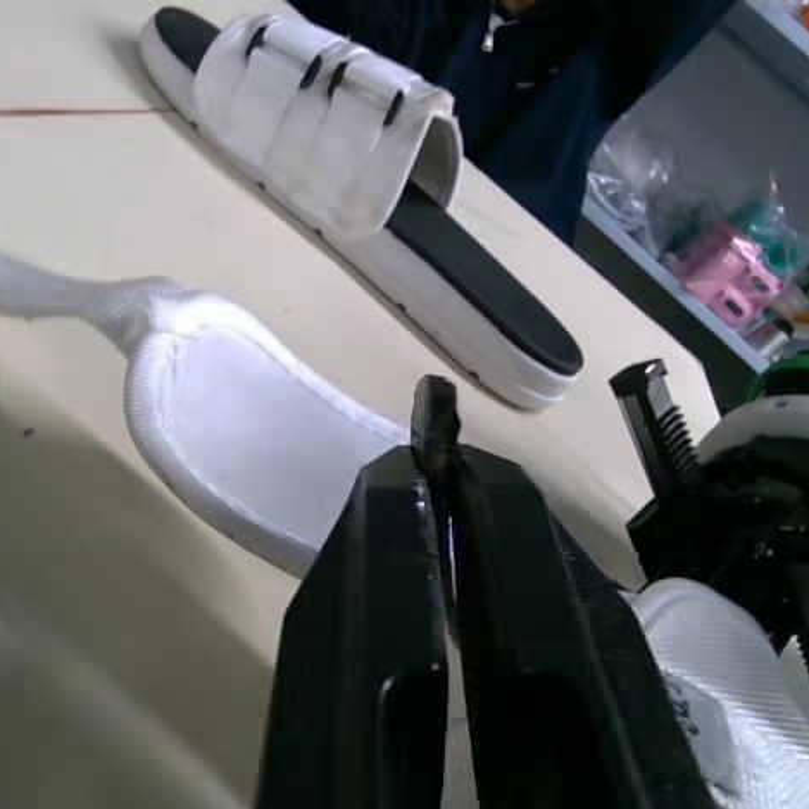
how wide would u say the white velcro strap at 328,121 is
Give it in cm. Use a full sentence.
Answer: The span of the white velcro strap at 328,121 from edge to edge is 7.2 centimeters.
What's the real length of the white velcro strap at 328,121, longest dimension (cm)? Use a full sentence.
Answer: Judging from the image, the white velcro strap at 328,121 is about 13.5 centimeters long.
how far apart the black footbed at 421,223 and the white velcro strap at 328,121
Give it in cm. Use a full sentence.
Answer: The distance of the black footbed at 421,223 from the white velcro strap at 328,121 is about 6.3 centimeters.
Depth estimate for the white velcro strap at 328,121, please. Give it in cm. Use a full sentence.
Answer: The white velcro strap at 328,121 is at a depth of 28.4 centimeters.
